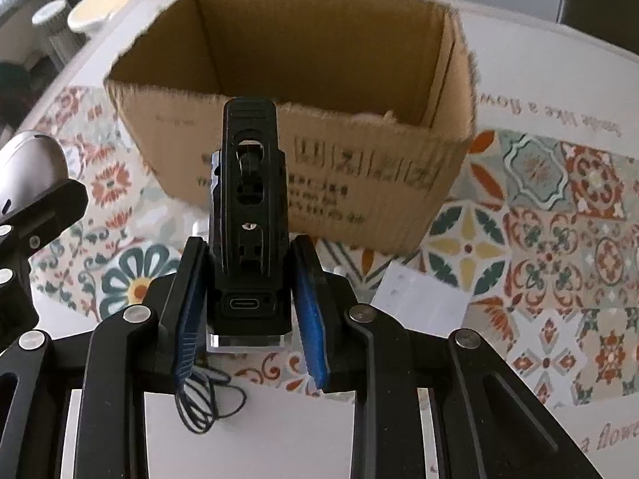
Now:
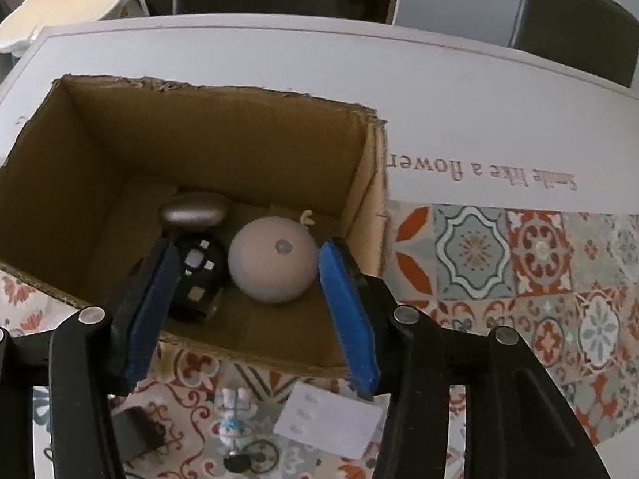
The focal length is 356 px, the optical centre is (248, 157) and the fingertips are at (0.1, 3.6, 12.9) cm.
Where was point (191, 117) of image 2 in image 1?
[304, 15]
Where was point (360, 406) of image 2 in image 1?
[450, 289]
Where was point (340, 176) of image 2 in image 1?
[422, 75]
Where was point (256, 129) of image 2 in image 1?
[356, 25]
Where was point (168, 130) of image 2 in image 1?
[281, 30]
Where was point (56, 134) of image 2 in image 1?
[175, 33]
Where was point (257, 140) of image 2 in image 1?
[357, 36]
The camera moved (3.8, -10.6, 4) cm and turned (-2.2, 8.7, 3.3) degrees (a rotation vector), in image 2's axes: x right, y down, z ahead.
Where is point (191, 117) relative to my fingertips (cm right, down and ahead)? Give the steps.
Same point in image 1: (304, 15)
Lens distortion: too large to triangulate
Depth ≈ 24.2 cm
Right of the camera = (x - centre x) × depth / focal length = (191 - 248) × 24.2 / 356 = -3.9 cm
Down from the camera = (y - centre y) × depth / focal length = (117 - 157) × 24.2 / 356 = -2.7 cm
Offset = (right, down, depth) - fingertips = (-3.9, -2.7, 24.2) - (0.1, 3.6, 12.9) = (-4.0, -6.3, 11.3) cm
Would the fingertips close on that exact spot? no
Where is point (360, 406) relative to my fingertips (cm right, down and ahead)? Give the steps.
Same point in image 1: (450, 289)
Lens distortion: too large to triangulate
Depth ≈ 21.2 cm
Right of the camera ≈ 8.6 cm
Down from the camera ≈ 19.0 cm
Offset = (right, down, depth) - fingertips = (8.6, 19.0, 21.2) - (0.1, 3.6, 12.9) = (8.5, 15.4, 8.3) cm
Would the fingertips close on that exact spot? no
